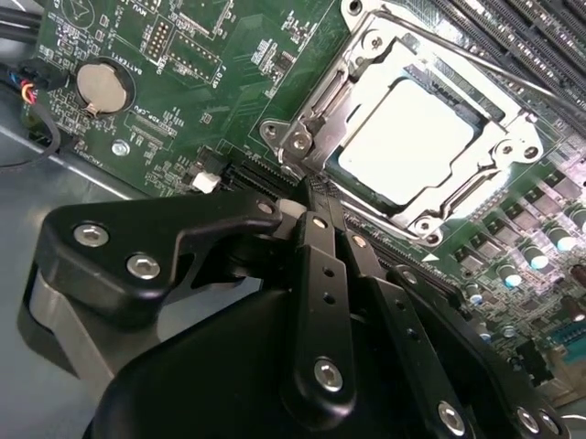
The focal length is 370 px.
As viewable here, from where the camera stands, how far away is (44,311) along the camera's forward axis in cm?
7.2

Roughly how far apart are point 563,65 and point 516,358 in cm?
17.0

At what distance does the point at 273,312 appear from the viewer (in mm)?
81

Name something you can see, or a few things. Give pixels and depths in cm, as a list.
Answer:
- thin locking lever rod [493, 69]: 13.4 cm
- cpu cover [500, 119]: 14.4 cm
- round coin battery [99, 84]: 14.4 cm

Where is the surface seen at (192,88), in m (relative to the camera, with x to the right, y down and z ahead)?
(-0.040, -0.053, 0.148)

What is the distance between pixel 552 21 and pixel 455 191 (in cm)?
6.9

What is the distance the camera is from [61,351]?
0.08 m

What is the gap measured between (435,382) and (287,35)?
123 mm

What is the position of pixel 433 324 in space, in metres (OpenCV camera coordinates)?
(0.040, 0.030, 0.103)

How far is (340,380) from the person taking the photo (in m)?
0.06

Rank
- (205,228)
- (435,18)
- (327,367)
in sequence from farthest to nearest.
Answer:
1. (435,18)
2. (205,228)
3. (327,367)

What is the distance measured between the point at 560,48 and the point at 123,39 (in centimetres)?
16.2

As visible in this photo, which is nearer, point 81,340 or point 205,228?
point 81,340

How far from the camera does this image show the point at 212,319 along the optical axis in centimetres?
7.2

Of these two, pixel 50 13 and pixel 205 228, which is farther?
pixel 50 13

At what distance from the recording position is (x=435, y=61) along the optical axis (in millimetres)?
132

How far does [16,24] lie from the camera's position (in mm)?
149

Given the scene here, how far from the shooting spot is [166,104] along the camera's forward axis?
15.2 centimetres
